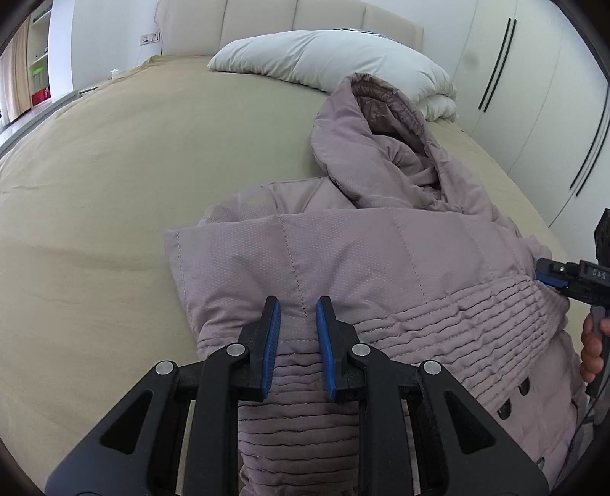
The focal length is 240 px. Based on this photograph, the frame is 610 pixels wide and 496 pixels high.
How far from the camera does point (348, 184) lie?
0.21 meters

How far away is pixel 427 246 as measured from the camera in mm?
142

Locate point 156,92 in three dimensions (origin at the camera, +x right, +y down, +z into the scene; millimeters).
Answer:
(-392, -425, 465)

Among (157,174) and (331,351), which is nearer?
(331,351)

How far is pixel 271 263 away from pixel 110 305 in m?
0.11

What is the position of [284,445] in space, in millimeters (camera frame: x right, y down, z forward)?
(-6, 91, 78)

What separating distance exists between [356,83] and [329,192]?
26.3 centimetres

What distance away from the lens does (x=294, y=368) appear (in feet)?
0.34

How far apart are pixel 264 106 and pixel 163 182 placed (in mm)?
320

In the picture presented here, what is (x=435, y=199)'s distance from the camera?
0.24 meters

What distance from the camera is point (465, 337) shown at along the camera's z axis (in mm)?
106

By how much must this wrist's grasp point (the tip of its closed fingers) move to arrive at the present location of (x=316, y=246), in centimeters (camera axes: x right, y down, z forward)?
(1.1, -3.4, 1.1)

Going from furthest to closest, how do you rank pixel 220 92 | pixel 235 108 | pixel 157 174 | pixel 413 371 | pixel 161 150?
1. pixel 220 92
2. pixel 235 108
3. pixel 161 150
4. pixel 157 174
5. pixel 413 371

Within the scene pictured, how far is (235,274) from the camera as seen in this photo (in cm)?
12.8

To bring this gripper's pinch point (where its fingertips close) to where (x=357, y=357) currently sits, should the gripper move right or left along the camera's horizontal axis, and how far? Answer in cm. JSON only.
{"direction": "right", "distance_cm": 2.1}

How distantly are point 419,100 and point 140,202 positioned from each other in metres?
0.70

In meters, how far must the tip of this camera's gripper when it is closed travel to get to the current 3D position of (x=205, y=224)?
0.08

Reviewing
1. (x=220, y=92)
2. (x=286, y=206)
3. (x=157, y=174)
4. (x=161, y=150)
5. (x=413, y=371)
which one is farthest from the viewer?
(x=220, y=92)

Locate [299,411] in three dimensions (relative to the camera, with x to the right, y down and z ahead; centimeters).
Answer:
(0.1, 7.8, 9.1)

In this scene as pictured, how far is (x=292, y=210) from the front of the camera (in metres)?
0.19

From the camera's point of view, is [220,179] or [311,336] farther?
[220,179]

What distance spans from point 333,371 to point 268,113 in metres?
0.45

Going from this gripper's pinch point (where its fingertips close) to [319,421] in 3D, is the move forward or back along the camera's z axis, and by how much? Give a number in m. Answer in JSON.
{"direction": "back", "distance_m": 0.043}

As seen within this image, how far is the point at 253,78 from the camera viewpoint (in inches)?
26.02

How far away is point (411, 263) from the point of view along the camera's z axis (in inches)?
5.34

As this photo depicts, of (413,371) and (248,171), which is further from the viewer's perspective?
(248,171)

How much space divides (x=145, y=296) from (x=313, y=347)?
0.11 metres
